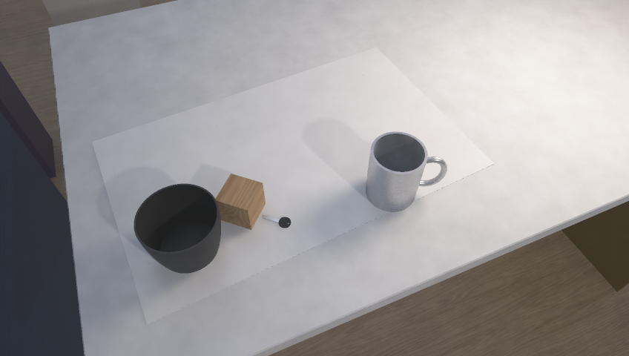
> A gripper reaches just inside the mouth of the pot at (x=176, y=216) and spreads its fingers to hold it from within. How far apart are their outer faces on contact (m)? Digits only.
0.111
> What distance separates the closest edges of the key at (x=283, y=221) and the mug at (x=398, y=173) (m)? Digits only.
0.134
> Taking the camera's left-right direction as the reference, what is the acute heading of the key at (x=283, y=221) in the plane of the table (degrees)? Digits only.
29
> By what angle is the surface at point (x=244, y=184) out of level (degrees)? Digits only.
0
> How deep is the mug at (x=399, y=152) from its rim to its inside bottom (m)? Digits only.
0.095
